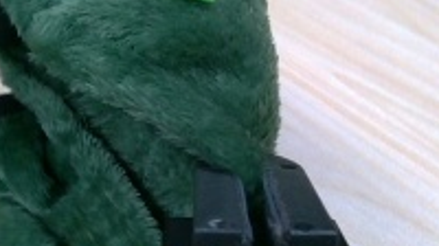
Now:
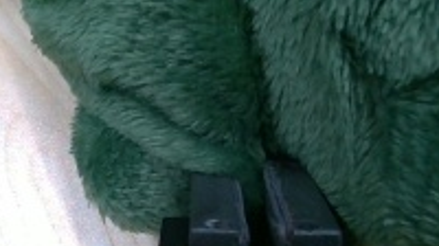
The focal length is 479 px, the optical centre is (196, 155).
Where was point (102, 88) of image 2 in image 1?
moved
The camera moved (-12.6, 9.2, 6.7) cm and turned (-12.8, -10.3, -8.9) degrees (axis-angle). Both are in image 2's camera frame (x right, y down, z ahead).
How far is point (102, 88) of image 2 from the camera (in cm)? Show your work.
Same point in image 1: it moved, so can't triangulate
Depth by eye: about 8.7 cm
